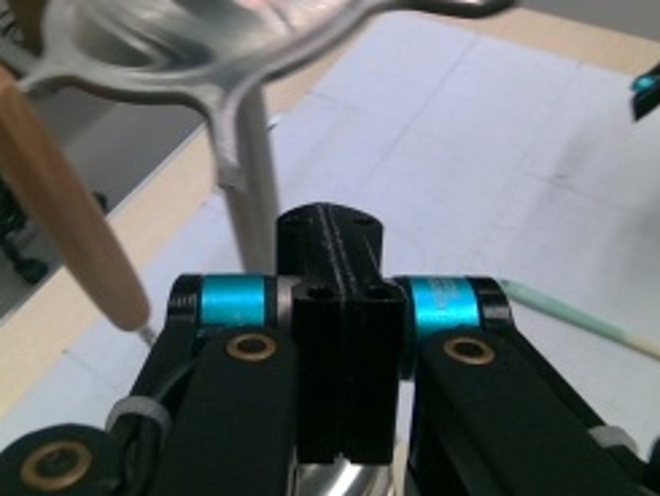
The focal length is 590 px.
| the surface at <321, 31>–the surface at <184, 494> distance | 9.7 cm |
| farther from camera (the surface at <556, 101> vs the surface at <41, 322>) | the surface at <556, 101> |
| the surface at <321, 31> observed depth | 12.0 cm |
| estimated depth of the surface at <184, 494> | 5.0 cm |
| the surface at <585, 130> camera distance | 64.4 cm |
